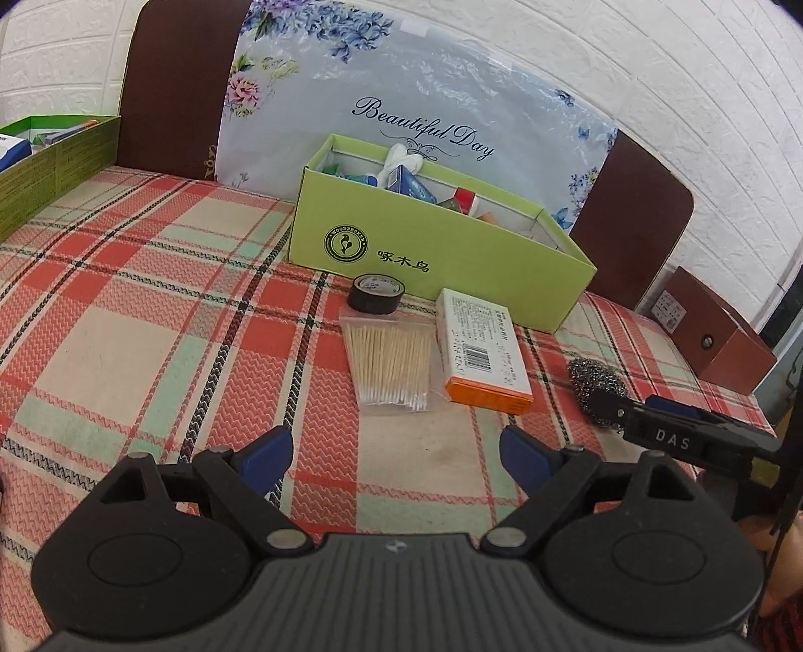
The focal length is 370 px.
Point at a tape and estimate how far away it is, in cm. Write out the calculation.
Pixel: (375, 293)
Edges: (351, 286), (399, 302)
Size in the image = sqrt((399 - 351)^2 + (302 - 286)^2) = 51 px
True size: about 4.0 cm
Depth = focal length * true size / size in the image = 370 * 4.0 / 51 = 29.0 cm
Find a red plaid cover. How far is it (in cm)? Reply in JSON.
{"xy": [160, 327], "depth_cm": 21.1}
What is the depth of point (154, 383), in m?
0.182
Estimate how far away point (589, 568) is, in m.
0.045
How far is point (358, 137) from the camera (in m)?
0.385
